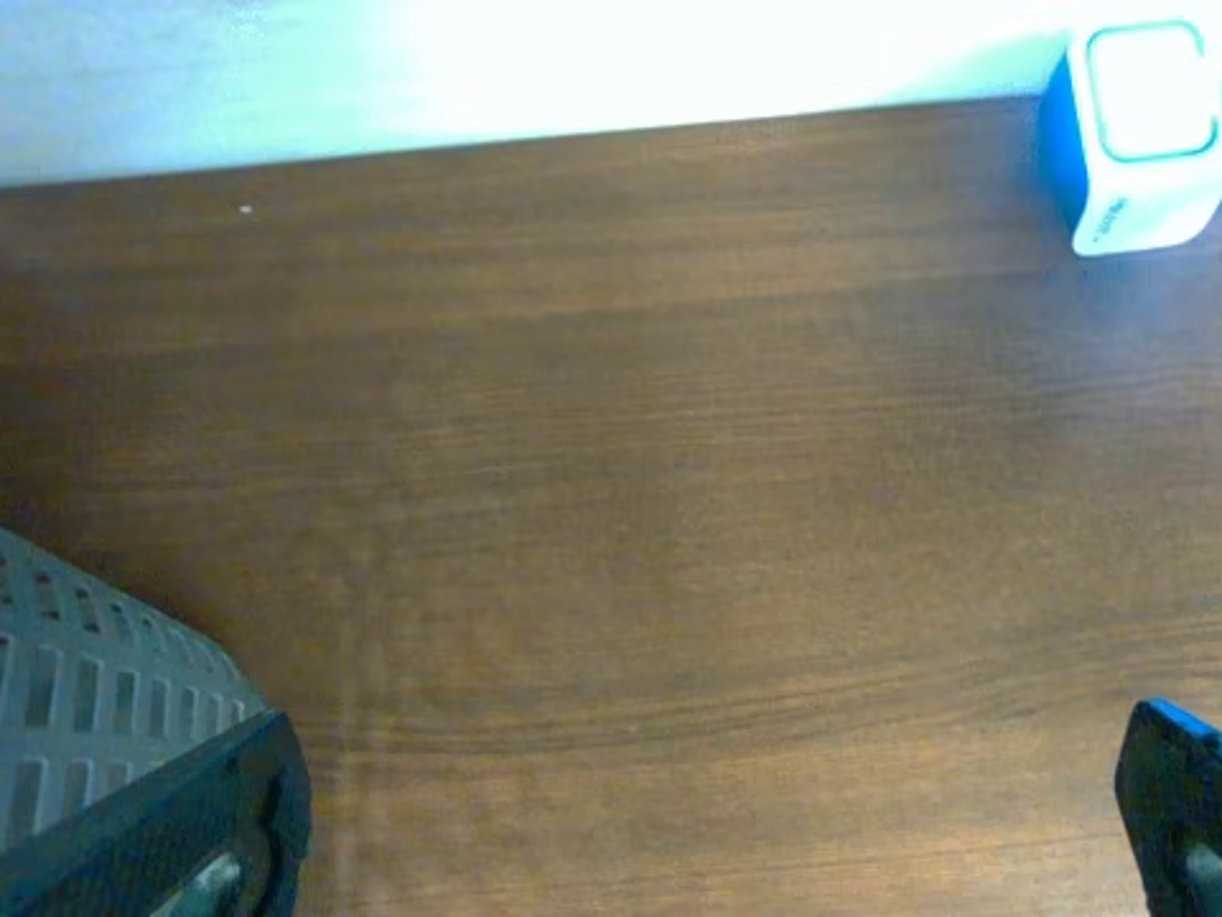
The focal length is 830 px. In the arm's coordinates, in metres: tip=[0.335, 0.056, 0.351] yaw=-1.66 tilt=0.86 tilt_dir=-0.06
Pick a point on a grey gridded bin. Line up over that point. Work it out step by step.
Grey gridded bin: pixel (67, 689)
Spot straight below the gripper: (738, 796)
Offset right in the image ≈ -0.235 m
Offset up in the image ≈ 0.029 m
Image right, in the arm's axes = (cos(yaw), sin(yaw)) = (cos(-1.66), sin(-1.66)) = (-0.089, -0.996)
Image up, in the arm's axes = (-sin(yaw), cos(yaw)) = (0.996, -0.089)
Move = offset right × image right + offset up × image up = -0.235 × (-0.089, -0.996) + 0.029 × (0.996, -0.089) = (0.050, 0.231) m
Goal = tip + move = (0.335, 0.056) + (0.050, 0.231) = (0.385, 0.287) m
Distance to move = √(0.050² + 0.231²) = 0.236 m
Lined up already (within 0.02 m)? 0.236 ≥ 0.02, so no
